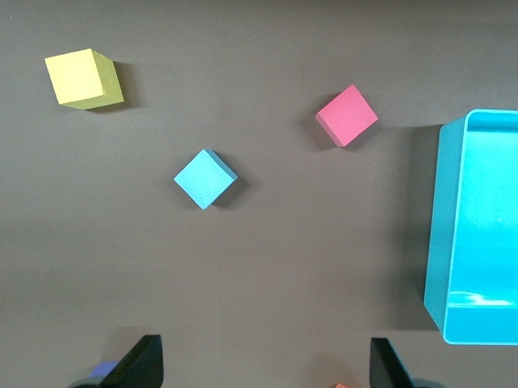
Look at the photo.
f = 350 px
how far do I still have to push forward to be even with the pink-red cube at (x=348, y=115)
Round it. The remaining forward travel before the fingers are even with the pink-red cube at (x=348, y=115) is 33 centimeters.
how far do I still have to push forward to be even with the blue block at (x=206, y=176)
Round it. The remaining forward travel before the fingers are even with the blue block at (x=206, y=176) is 34 centimeters.
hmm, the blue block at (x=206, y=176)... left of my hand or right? The side of the gripper that the blue block at (x=206, y=176) is on is the left.
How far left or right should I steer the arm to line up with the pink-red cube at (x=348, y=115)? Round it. To line the gripper up with the pink-red cube at (x=348, y=115), it needs to move 9 centimeters right.
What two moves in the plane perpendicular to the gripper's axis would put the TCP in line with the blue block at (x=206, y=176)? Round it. In the gripper frame, pointing the fingers straight at the blue block at (x=206, y=176) calls for a shift of 11 centimeters left and 8 centimeters up.
